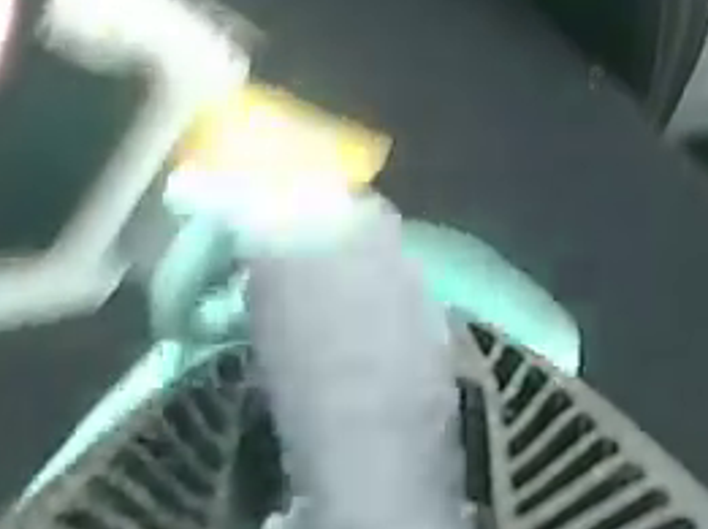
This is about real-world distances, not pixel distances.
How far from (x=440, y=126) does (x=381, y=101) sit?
1.05 inches

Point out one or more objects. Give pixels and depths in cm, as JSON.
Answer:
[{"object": "pouch", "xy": [364, 457], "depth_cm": 11.0}]

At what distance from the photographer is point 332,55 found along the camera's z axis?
1.660ft

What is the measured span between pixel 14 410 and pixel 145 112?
23.8cm

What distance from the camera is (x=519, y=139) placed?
514 mm

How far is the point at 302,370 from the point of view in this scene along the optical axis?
0.361 feet

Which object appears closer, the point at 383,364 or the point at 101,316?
the point at 383,364

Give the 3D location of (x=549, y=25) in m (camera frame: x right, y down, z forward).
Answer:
(0.090, -0.110, 0.558)

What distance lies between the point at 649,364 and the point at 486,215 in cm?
8.5

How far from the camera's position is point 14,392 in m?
0.392

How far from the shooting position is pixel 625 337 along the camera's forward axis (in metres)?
0.475

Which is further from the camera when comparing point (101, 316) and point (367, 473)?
point (101, 316)

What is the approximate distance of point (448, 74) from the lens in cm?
52.1

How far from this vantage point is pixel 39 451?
0.384 meters

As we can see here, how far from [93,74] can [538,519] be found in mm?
91

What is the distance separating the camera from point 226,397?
11.6 cm

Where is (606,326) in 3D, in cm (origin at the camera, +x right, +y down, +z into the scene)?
(9.8, 2.4, 47.5)
